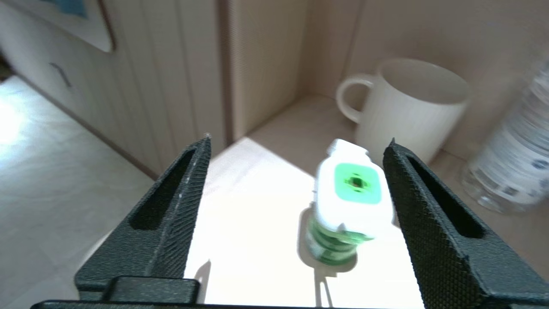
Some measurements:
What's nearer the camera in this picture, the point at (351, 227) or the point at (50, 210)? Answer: The point at (351, 227)
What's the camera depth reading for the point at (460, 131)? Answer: 31.4 cm
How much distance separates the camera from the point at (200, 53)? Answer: 57.6 cm
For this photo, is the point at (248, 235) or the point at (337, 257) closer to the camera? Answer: The point at (337, 257)
